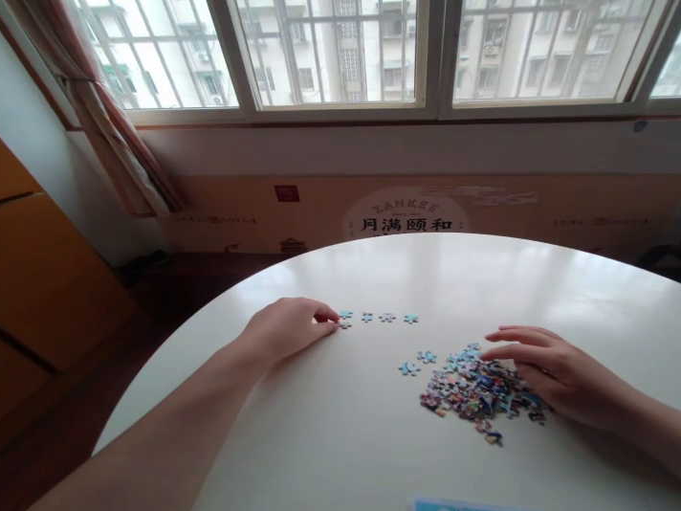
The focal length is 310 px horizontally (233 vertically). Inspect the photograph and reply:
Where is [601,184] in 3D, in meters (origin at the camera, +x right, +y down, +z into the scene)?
(1.125, -0.408, 1.175)

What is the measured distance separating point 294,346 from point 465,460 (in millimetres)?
205

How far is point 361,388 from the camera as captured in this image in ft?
1.085

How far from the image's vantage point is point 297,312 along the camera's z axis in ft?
1.180

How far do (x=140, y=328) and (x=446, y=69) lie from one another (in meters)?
1.896

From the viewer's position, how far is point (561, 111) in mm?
1070

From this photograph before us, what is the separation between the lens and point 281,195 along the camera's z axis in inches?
57.43

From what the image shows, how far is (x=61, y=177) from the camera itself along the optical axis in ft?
4.681

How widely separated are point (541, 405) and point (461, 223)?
49.05 inches

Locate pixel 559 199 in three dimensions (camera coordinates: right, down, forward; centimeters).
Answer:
(96.7, -33.0, 123.0)

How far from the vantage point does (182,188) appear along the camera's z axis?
1.532 metres

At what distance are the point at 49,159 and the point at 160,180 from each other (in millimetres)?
400

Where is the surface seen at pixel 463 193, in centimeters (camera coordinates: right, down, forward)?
(53.8, -36.2, 127.1)

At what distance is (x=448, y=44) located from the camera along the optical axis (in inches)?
39.61

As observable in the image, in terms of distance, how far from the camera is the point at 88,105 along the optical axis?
1187 mm

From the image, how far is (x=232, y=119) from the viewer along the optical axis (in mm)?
1303

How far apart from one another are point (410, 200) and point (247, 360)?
120.4cm
